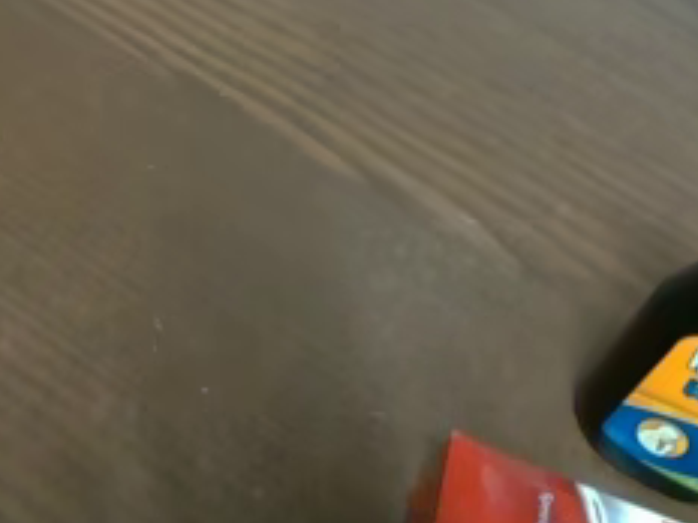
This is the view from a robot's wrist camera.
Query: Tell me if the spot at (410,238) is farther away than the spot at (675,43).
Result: no
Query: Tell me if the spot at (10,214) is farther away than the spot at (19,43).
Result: no
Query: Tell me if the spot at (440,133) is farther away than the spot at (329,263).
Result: yes
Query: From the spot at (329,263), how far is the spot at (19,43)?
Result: 13.6 centimetres
